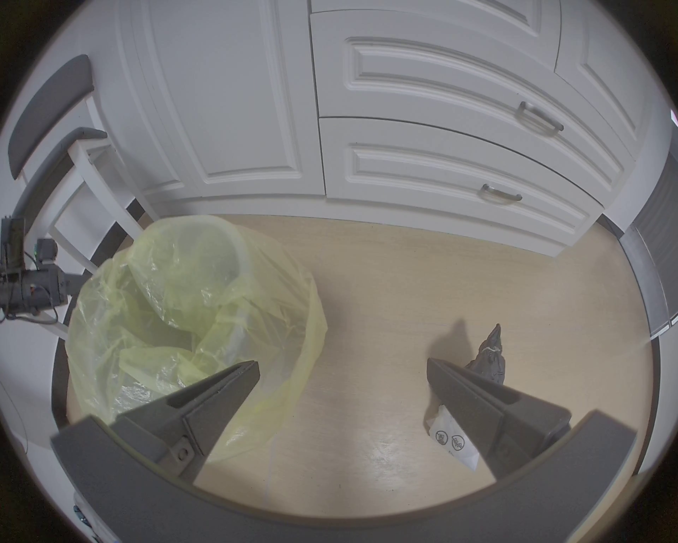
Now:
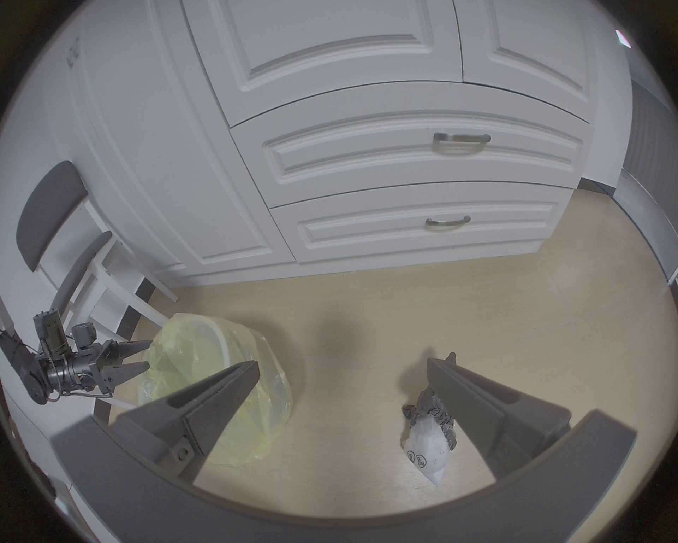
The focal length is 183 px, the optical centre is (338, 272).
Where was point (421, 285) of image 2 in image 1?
[455, 255]
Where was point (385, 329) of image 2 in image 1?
[417, 291]
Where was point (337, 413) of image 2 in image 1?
[354, 381]
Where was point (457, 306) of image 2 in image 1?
[488, 284]
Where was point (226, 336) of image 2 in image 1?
[246, 242]
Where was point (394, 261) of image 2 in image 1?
[432, 223]
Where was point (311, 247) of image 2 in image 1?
[351, 181]
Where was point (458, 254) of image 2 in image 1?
[494, 234]
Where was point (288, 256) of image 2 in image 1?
[318, 187]
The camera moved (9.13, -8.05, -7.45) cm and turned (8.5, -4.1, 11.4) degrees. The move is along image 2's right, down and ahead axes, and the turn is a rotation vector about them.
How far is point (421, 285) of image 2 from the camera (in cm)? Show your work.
In image 1: (455, 255)
Lens distortion: too large to triangulate
Depth by eye ~ 47.8 cm
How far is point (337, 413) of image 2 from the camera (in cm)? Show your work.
In image 1: (354, 381)
Lens distortion: too large to triangulate
Depth by eye ~ 32.8 cm
